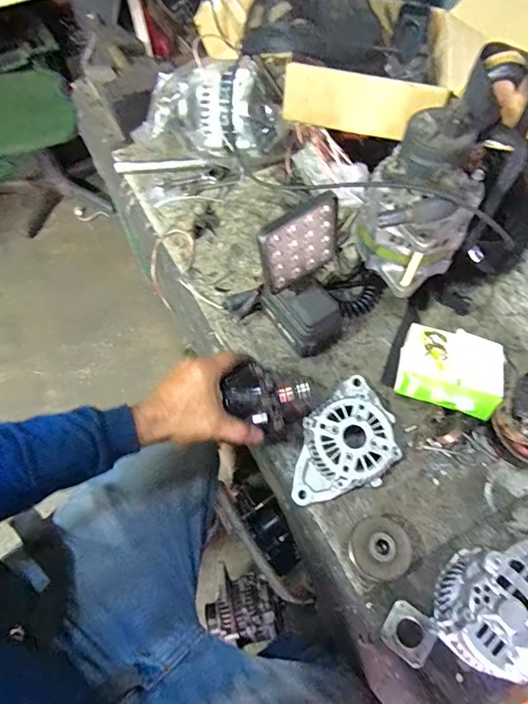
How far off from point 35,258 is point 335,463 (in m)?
1.35

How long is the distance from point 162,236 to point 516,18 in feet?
2.14

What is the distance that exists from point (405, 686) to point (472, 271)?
0.58 metres

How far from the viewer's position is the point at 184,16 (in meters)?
0.94

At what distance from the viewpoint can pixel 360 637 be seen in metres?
0.49

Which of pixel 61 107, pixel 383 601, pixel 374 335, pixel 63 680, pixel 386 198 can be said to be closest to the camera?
pixel 63 680

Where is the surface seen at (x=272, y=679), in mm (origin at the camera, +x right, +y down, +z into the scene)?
(9, 367, 474)

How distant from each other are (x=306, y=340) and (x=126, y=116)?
615 millimetres

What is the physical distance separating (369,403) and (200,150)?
540mm

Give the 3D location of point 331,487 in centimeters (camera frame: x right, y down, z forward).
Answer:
(8.5, 17.0, 53.1)

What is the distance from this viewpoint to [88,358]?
1.27 m

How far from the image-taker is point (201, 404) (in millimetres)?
460

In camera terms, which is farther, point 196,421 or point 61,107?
point 61,107

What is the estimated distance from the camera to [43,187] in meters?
1.53

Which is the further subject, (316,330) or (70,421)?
(316,330)

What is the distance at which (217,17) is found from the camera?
88.4cm

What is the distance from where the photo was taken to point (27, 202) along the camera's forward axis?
60.21 inches

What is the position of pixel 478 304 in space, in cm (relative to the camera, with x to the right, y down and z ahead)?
(34.0, -7.5, 66.9)

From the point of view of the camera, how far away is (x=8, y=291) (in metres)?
1.38

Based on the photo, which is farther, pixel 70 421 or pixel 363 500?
pixel 363 500

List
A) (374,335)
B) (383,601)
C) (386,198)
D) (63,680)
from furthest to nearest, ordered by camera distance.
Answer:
(374,335) → (386,198) → (383,601) → (63,680)

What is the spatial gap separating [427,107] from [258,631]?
36.55 inches

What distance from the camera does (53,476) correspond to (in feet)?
1.35
